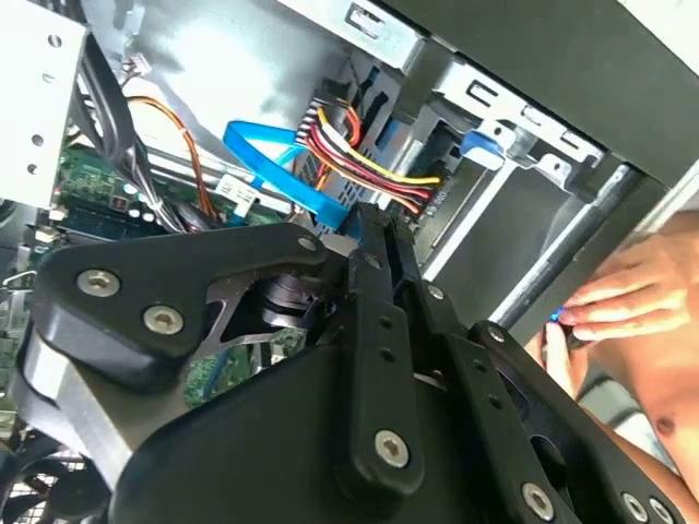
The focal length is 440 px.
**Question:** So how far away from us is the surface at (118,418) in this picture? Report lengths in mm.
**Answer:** 62

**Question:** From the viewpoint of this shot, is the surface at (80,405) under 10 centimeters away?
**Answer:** Yes.

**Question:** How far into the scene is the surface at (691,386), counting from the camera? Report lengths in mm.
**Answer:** 603

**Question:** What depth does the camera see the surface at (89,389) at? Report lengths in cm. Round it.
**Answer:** 6

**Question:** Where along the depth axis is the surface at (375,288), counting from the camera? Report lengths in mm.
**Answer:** 109

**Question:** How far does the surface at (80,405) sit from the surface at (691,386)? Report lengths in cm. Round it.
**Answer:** 77

